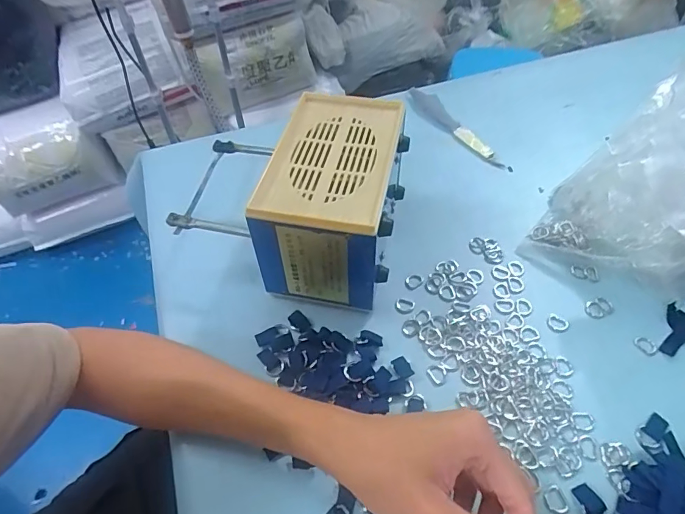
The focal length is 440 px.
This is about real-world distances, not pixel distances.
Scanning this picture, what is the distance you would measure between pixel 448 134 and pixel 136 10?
0.969 m

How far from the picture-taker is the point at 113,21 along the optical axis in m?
0.972

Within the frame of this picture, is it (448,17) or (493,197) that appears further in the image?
(448,17)

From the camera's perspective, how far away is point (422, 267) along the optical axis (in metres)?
0.468

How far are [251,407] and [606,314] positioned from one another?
0.348 metres

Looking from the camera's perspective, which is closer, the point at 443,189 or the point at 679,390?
the point at 679,390

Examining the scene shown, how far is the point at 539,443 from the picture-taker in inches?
13.98

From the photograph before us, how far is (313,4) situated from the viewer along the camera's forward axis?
132.0cm

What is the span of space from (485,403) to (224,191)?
1.206ft

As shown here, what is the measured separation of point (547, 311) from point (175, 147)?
503mm

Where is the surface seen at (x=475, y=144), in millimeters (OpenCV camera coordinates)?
(177, -151, 592)

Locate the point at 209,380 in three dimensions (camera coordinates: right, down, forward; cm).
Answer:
(-9.9, 9.2, 32.9)

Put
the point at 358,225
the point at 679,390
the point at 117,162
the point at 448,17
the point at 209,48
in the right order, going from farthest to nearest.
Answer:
the point at 448,17 → the point at 117,162 → the point at 209,48 → the point at 679,390 → the point at 358,225

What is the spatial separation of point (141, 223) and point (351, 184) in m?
1.309

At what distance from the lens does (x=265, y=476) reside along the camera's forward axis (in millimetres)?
345

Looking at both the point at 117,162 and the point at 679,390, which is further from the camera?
the point at 117,162

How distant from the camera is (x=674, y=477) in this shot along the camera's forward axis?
32.2 centimetres

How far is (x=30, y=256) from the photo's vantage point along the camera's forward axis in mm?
1466

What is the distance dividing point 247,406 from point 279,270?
0.469 feet

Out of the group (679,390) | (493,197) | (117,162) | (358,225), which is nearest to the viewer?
(358,225)

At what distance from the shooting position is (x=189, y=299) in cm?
44.8

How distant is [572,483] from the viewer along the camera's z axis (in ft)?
1.105

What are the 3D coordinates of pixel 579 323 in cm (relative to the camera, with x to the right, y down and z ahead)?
(22.9, 6.4, 42.8)
